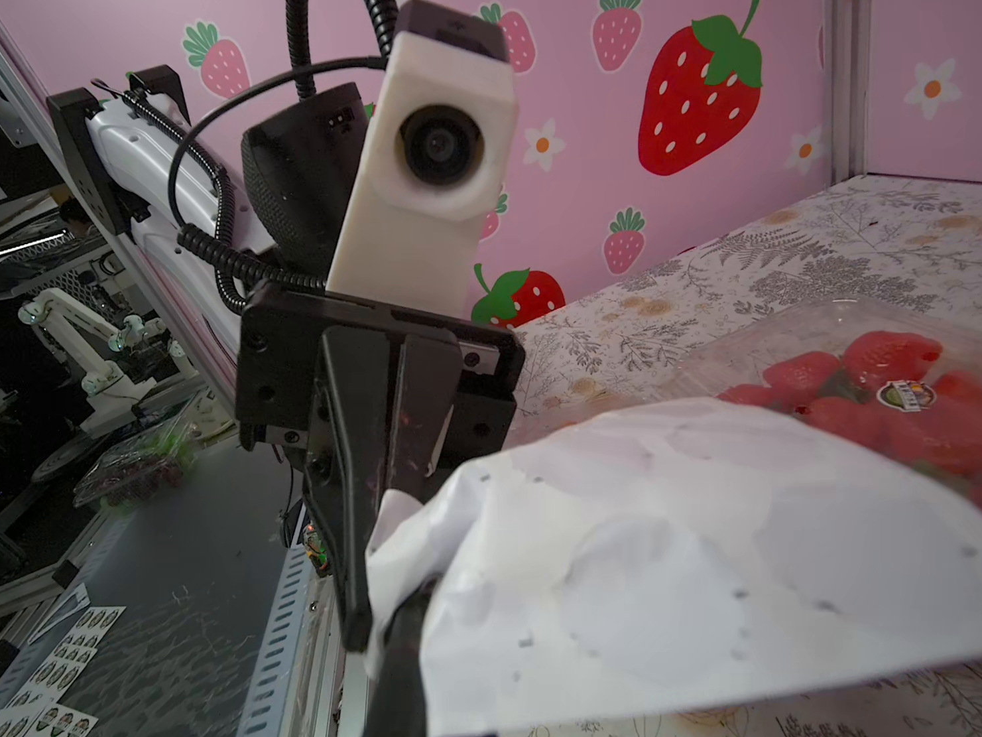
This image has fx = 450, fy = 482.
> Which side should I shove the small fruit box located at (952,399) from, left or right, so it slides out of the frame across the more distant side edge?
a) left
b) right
b)
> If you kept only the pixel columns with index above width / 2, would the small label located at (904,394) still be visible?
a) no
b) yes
b)
